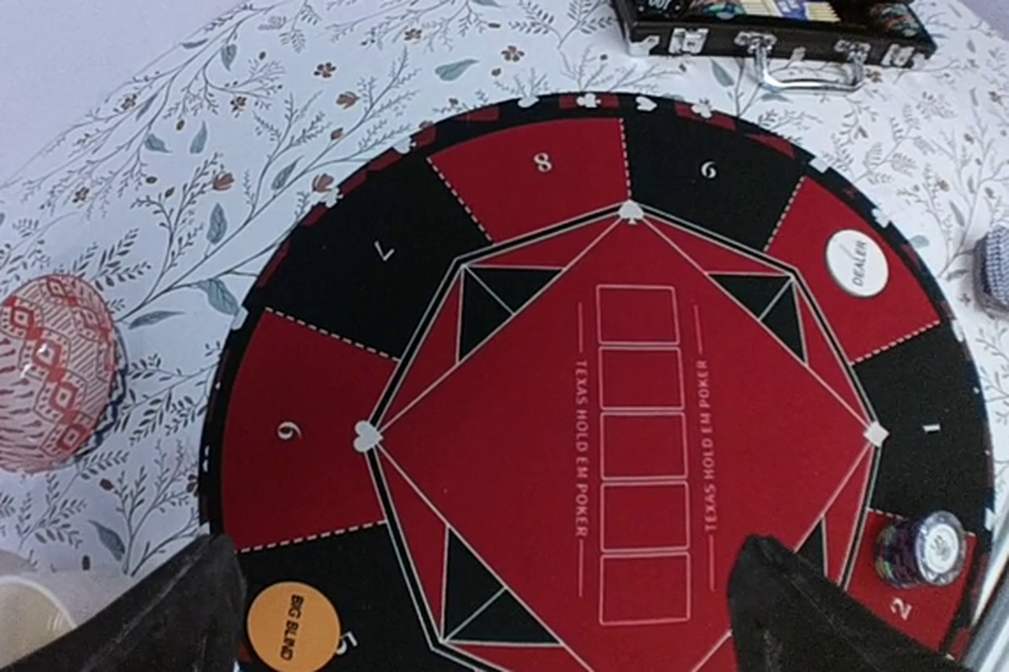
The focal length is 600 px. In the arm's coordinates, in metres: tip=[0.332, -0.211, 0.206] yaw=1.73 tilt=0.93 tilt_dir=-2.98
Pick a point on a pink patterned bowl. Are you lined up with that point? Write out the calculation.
Pink patterned bowl: at (43, 359)
Where the gripper would land if it went straight down: (490, 567)
Offset right in the picture: about -0.278 m
Offset up in the picture: about 0.096 m
Picture right, in the arm's axes = (cos(yaw), sin(yaw)) = (cos(1.73), sin(1.73)) = (-0.159, 0.987)
Picture up, in the arm's axes = (-sin(yaw), cos(yaw)) = (-0.987, -0.159)
Move = offset right * picture right + offset up * picture up = -0.278 * (-0.159, 0.987) + 0.096 * (-0.987, -0.159) = (-0.051, -0.290) m
New position = tip + move = (0.332, -0.211) + (-0.051, -0.290) = (0.281, -0.501) m
Length of the move = sqrt((-0.051)^2 + (-0.290)^2) = 0.294 m
Lined up (within 0.02 m)? 0.294 >= 0.02, so no
